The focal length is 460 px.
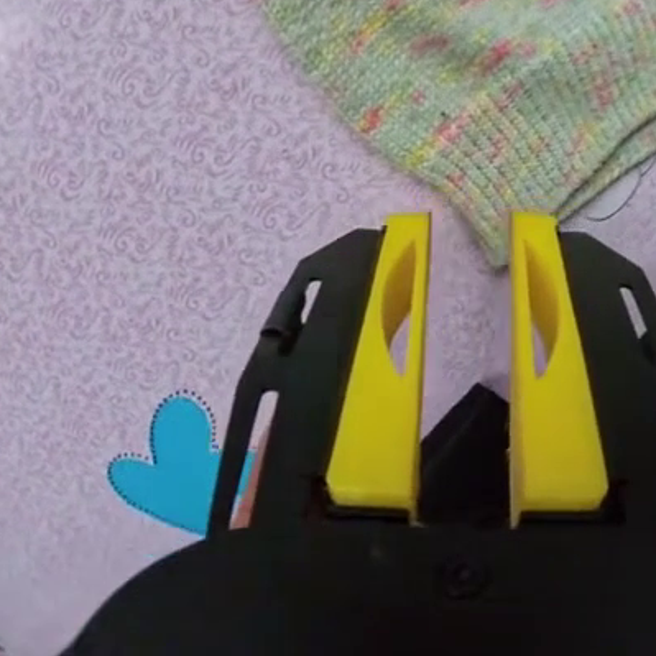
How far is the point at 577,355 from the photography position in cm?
7.7

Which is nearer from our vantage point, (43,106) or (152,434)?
(43,106)

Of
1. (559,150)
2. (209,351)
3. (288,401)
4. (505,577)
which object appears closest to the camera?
(505,577)

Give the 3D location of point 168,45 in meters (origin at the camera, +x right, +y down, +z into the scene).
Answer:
(-0.062, -0.095, 0.142)

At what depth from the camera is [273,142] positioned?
16.1cm

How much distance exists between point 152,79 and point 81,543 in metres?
0.26

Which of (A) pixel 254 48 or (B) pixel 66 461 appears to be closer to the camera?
(A) pixel 254 48

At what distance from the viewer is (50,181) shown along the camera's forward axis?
16.1 cm

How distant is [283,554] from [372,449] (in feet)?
0.07

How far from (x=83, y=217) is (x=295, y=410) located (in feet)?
0.45

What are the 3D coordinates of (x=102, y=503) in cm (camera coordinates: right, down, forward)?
(-12.5, 9.8, 23.7)

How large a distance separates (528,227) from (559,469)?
6.4 centimetres

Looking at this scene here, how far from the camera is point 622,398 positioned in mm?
69

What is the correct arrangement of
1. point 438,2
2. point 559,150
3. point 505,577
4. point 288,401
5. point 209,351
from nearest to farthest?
point 505,577 → point 288,401 → point 438,2 → point 559,150 → point 209,351

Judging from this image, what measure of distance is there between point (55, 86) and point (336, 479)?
16.7 centimetres

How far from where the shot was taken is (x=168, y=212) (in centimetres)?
17.0

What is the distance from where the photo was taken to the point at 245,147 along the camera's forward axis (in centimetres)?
16.1

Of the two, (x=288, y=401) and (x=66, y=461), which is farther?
(x=66, y=461)

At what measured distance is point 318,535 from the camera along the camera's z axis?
0.197 feet

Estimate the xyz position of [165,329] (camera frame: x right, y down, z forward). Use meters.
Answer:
(-0.068, 0.002, 0.192)

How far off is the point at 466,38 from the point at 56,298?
193 millimetres

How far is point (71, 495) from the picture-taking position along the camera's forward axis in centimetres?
23.4

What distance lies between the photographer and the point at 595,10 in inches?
5.31
